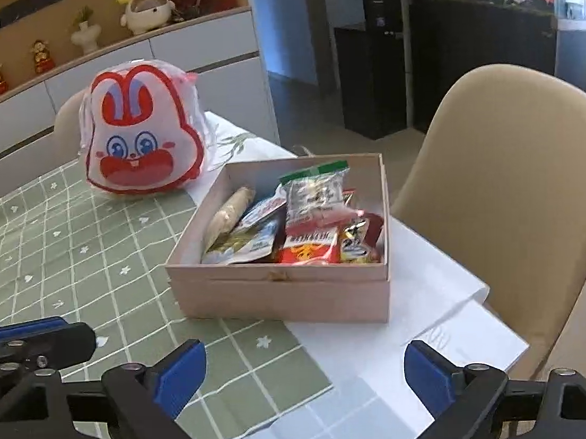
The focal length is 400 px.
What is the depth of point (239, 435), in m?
0.276
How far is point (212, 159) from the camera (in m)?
0.626
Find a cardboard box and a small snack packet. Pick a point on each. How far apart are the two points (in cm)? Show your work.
Cardboard box: at (261, 292), depth ≈ 34.0 cm
Small snack packet: at (317, 247), depth ≈ 36.7 cm
Gap in the image plane ≈ 6.3 cm
Depth gap = 36.7 - 34.0 = 2.7 cm
Total distance = √(gap in the image plane² + depth gap²) = √(6.3² + 2.7²) = 6.9 cm
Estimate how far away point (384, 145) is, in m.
2.328
